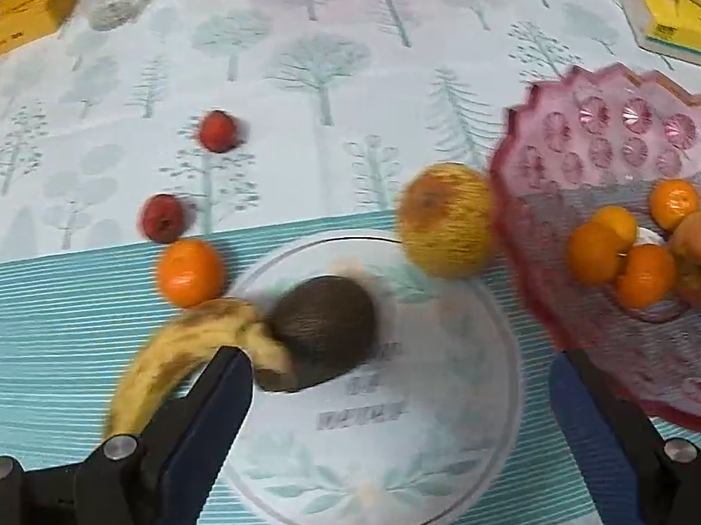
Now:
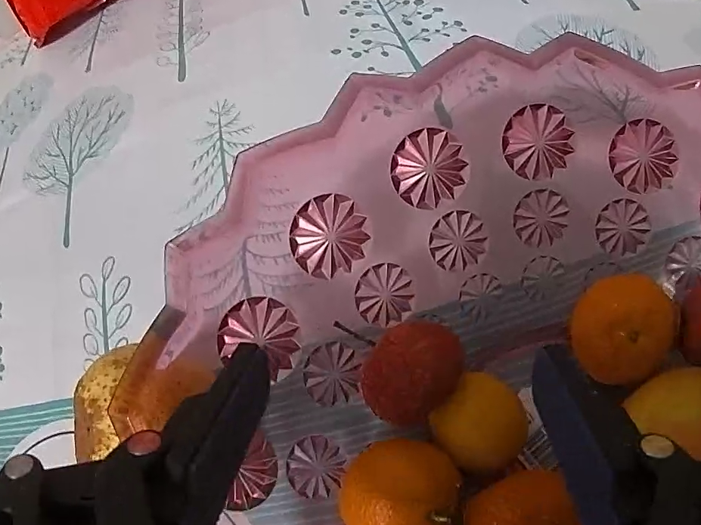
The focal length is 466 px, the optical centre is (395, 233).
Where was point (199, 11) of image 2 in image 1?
[405, 6]
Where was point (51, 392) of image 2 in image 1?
[321, 212]
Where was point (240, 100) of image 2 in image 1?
[456, 68]
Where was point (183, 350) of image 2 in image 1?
[512, 156]
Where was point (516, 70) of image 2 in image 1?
[631, 81]
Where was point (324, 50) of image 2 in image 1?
[504, 54]
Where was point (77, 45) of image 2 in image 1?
[290, 0]
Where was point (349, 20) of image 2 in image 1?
[515, 40]
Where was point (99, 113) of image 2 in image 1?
[338, 50]
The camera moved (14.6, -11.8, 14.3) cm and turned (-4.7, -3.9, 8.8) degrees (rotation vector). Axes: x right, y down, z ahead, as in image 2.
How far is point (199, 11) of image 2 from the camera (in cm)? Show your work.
Match in image 1: (405, 6)
Lens distortion: too large to triangulate
Depth ≈ 29.4 cm
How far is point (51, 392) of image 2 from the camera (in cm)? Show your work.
Match in image 1: (321, 212)
Lens distortion: too large to triangulate
Depth ≈ 18.5 cm
